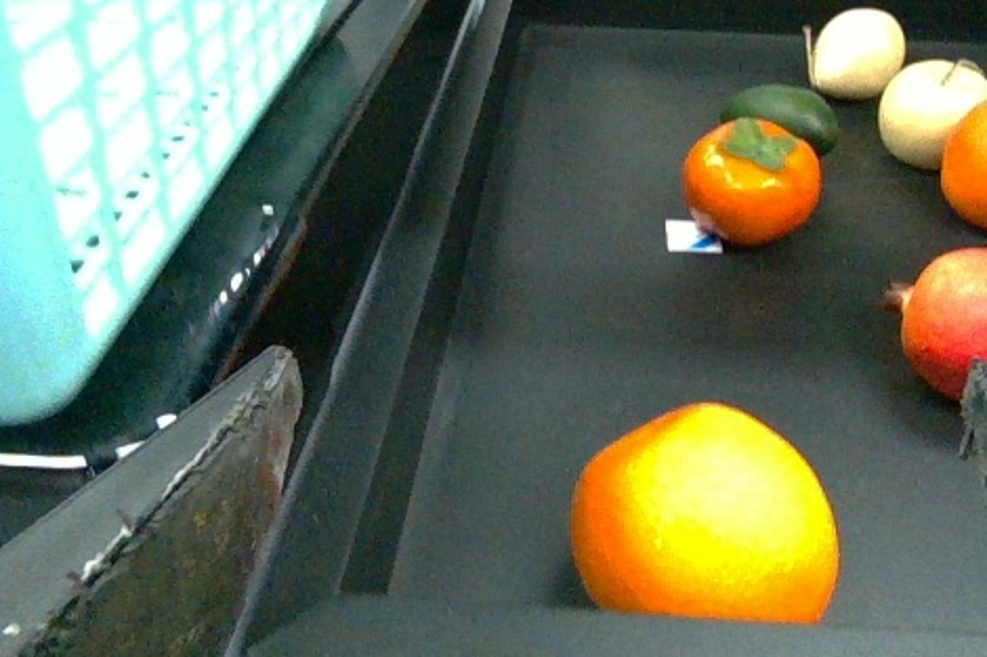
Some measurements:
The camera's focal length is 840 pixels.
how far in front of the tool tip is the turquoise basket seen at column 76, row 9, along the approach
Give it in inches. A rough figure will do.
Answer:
4
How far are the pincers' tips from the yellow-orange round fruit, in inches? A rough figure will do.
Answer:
8
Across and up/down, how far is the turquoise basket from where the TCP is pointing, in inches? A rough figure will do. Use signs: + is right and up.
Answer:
-4, +1
